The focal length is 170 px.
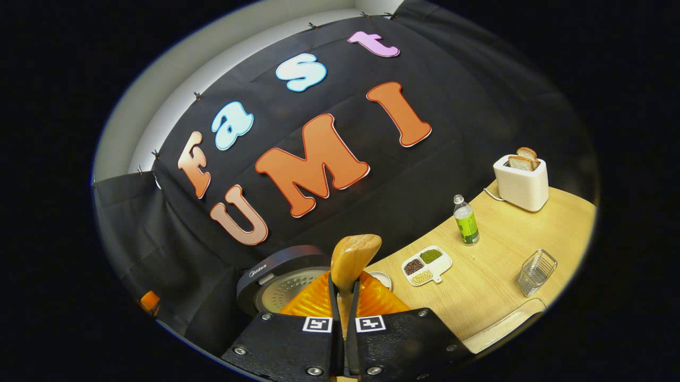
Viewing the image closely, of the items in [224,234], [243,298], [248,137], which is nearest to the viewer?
[243,298]

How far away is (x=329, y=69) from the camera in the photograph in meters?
0.519

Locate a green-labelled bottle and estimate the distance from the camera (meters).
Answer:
(466, 220), 0.403 meters

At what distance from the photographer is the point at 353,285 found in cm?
11.1

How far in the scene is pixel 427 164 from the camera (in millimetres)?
606

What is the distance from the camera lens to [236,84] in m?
0.540

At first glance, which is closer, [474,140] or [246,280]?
[246,280]

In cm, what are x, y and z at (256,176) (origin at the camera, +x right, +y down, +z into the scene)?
(-35.6, -8.5, 65.3)

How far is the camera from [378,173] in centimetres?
62.6

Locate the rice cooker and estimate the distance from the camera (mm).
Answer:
[276, 273], 213 mm

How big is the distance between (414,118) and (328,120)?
13.35 inches

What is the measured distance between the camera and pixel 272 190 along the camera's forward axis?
0.666 metres

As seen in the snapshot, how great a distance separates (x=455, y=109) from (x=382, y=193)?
1.832 feet

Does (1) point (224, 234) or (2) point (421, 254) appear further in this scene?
(1) point (224, 234)

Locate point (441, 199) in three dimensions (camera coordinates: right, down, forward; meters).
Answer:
(0.434, 0.022, 0.639)

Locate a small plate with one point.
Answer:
(381,276)

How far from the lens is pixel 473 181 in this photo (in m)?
0.607

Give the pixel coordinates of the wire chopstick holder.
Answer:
[534,272]

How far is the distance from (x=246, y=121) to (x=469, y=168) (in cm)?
101.2

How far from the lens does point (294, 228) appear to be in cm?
70.9

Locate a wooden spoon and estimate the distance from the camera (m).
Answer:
[353, 257], 0.108 m

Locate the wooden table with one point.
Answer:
[494, 265]

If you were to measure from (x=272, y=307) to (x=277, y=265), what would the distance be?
127 mm
